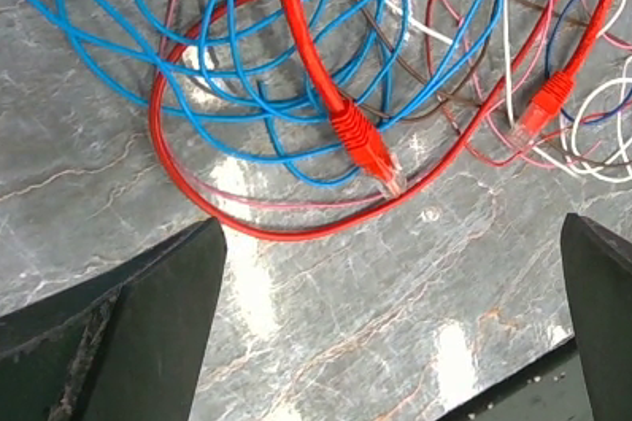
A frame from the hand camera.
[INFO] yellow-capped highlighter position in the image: Not in view
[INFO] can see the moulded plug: Y
